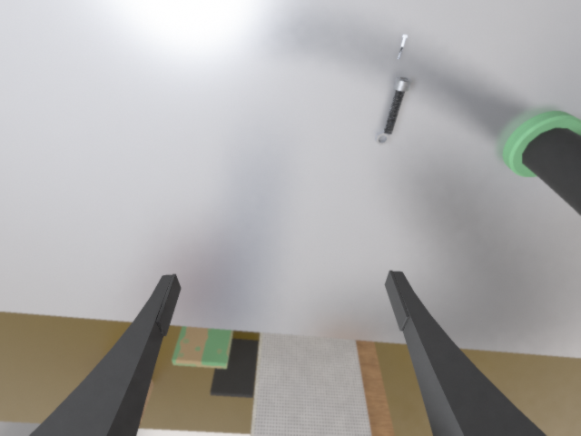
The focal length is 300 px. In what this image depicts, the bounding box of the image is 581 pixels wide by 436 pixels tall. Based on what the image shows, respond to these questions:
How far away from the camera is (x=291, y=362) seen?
1.458 metres

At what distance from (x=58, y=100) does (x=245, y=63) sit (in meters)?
0.248

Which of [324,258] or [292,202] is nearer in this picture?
[292,202]

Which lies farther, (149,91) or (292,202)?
(292,202)

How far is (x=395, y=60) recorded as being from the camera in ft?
1.139

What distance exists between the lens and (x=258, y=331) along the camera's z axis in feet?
2.401

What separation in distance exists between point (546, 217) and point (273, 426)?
125.6 cm

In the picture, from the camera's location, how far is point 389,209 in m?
0.487

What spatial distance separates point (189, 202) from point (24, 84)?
0.244 m

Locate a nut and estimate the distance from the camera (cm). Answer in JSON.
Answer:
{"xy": [382, 141], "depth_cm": 40.8}

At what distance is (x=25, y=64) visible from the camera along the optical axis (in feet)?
1.157

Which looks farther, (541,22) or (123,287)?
(123,287)

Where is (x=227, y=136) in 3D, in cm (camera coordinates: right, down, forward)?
(-8.7, -11.2, 40.9)

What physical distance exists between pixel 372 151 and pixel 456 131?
11.2cm

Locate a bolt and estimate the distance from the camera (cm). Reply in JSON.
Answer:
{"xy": [402, 45], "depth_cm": 33.4}

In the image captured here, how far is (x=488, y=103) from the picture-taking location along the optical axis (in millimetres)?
378

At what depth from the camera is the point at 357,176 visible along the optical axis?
1.470 feet

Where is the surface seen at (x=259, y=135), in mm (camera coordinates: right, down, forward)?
(-43, -113, 408)

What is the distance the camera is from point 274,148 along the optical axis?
420 mm
